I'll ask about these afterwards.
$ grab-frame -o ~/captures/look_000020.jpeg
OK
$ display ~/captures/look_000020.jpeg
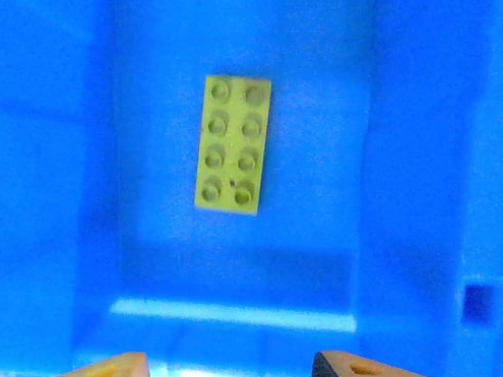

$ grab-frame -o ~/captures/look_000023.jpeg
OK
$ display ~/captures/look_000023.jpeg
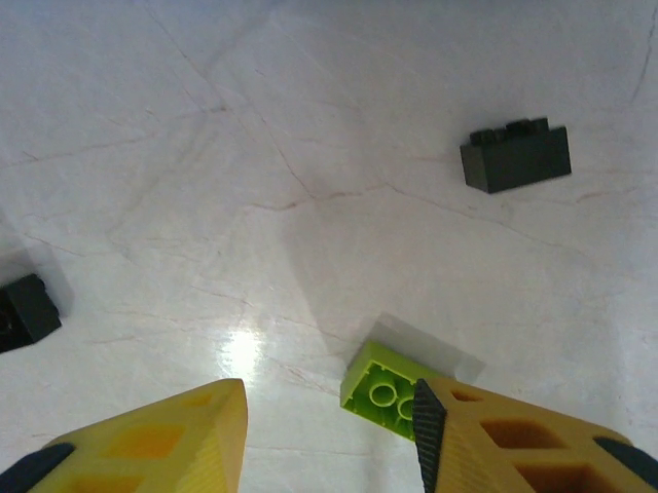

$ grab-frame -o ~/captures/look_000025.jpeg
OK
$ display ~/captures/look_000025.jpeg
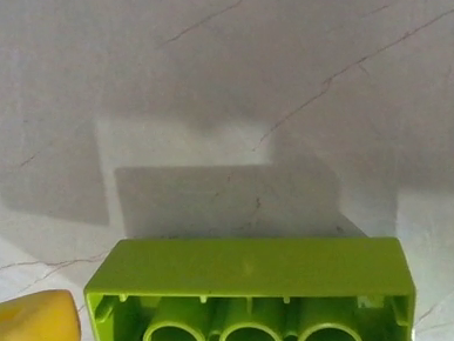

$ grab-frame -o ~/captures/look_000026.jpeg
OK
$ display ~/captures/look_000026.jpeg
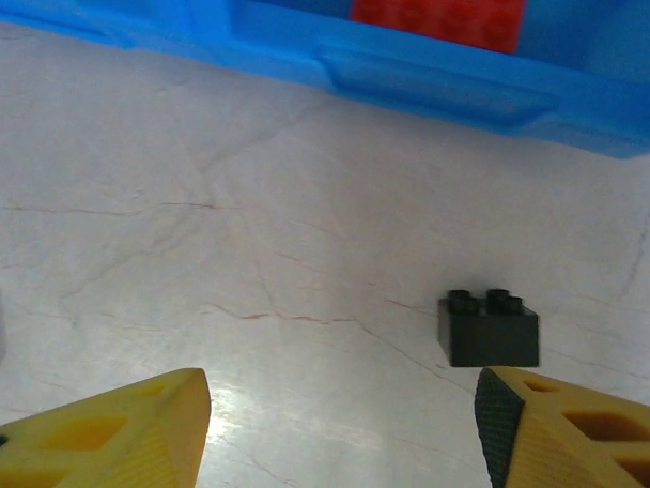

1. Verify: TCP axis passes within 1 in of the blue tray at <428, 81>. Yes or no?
no
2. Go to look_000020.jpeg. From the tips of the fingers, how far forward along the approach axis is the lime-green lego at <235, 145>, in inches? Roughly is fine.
Around 5 in forward.
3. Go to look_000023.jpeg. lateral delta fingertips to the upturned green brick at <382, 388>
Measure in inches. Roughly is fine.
Close to 1 in to the right.
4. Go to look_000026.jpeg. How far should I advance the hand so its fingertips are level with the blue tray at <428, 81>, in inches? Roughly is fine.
Roughly 3 in.
